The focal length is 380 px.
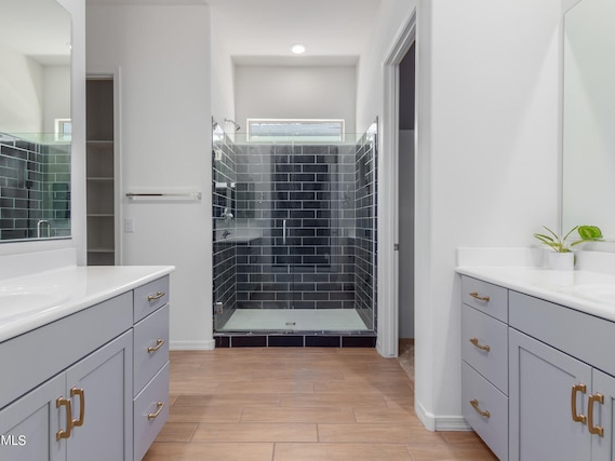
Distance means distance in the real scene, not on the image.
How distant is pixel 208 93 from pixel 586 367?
9.96 feet

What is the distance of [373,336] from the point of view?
3.26 meters

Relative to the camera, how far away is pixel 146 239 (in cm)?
313

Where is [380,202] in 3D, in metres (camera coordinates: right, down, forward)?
(0.59, -0.23, 3.10)

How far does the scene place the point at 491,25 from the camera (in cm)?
195

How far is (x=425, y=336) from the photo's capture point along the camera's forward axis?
2044mm

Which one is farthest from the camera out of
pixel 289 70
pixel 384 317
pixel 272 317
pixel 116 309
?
pixel 289 70

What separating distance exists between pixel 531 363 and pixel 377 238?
6.23 ft

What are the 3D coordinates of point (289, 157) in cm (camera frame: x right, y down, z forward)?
(-20, -77, 398)

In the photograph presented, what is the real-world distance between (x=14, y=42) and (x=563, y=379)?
94.0 inches

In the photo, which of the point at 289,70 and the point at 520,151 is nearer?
the point at 520,151

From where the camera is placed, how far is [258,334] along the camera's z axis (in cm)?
327

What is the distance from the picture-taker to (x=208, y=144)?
3.15 m

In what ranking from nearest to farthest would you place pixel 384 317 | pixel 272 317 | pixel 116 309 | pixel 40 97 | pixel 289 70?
pixel 116 309
pixel 40 97
pixel 384 317
pixel 272 317
pixel 289 70

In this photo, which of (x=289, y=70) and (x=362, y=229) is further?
(x=289, y=70)

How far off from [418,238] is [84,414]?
1724 mm

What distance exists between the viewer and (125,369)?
1.39 meters

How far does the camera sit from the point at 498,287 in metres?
1.60

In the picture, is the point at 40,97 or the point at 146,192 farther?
the point at 146,192

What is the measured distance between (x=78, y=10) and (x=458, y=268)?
243 cm

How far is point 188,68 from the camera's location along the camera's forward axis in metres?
3.13

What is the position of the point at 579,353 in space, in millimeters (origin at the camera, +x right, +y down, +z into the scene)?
(795, 360, 1132)

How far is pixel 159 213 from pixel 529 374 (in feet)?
9.04
